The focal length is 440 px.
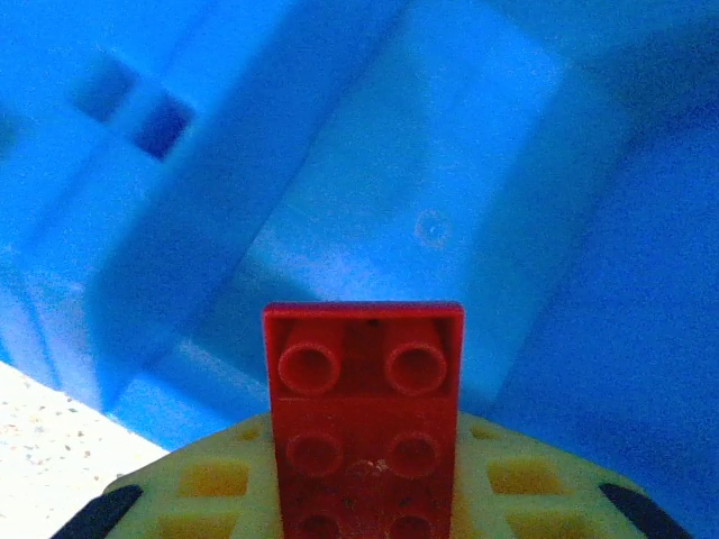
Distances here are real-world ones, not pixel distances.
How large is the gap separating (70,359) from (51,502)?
114 mm

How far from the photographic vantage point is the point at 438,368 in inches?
2.68

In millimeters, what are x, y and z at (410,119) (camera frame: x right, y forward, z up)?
(22, 197, 69)

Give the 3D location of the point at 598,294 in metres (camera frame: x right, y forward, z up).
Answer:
(0.094, 0.174, -0.008)

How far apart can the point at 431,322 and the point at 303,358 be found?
0.071ft

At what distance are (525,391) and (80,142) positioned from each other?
17.3 cm

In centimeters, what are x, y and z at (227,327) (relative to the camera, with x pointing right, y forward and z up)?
(-5.4, 17.7, -2.2)

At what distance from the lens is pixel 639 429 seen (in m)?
0.123

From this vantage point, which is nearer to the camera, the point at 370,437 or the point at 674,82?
the point at 370,437

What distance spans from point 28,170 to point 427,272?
0.150 metres

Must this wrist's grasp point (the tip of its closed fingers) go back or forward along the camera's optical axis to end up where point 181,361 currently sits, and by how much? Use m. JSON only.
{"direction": "forward", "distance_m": 0.050}

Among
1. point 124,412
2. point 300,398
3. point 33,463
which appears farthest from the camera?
point 33,463

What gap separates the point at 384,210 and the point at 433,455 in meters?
0.134

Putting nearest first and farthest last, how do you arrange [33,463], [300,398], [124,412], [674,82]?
[300,398]
[124,412]
[33,463]
[674,82]

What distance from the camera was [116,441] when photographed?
6.71 inches

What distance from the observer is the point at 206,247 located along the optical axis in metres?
0.119

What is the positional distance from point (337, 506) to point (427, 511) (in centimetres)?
1.5

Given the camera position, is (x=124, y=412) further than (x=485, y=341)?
No

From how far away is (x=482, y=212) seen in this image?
0.200 m

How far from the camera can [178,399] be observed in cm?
12.3

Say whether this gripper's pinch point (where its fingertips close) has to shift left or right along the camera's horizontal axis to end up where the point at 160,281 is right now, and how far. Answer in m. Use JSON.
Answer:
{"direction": "left", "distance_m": 0.047}

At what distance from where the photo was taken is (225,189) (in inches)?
4.15

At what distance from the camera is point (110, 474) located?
0.169m

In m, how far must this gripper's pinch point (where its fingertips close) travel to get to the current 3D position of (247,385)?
0.097

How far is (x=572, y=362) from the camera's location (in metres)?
0.166

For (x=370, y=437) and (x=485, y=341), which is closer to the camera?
(x=370, y=437)

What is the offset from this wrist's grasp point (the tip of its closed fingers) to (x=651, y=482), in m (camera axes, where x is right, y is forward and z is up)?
(0.073, 0.019, -0.019)
